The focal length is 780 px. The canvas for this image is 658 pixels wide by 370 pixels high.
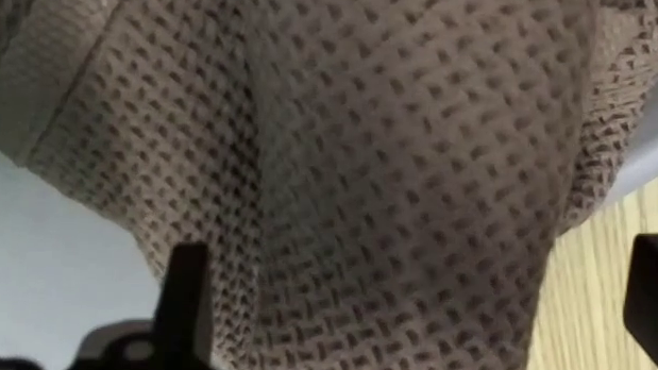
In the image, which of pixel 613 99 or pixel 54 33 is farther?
pixel 613 99

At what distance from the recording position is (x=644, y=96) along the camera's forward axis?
21.0cm

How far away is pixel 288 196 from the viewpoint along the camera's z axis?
0.477ft

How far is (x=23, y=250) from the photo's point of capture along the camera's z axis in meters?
0.238

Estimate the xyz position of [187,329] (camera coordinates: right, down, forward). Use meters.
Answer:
(-0.022, 0.022, 0.120)

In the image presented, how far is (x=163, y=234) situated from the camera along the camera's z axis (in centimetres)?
18.5

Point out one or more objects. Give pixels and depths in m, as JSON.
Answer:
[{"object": "crumpled brown cloth", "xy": [416, 74], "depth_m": 0.130}]

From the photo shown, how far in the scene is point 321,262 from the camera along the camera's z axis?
0.471ft

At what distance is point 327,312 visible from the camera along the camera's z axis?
14.6 cm

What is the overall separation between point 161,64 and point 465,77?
0.074 meters

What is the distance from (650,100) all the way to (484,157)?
0.343ft

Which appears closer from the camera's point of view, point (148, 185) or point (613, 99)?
point (148, 185)

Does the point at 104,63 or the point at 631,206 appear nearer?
the point at 104,63

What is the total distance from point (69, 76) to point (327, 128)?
0.232 ft

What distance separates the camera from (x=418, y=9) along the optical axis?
0.127 metres

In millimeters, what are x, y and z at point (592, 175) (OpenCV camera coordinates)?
(68, -2, 208)

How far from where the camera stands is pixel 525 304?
5.61 inches
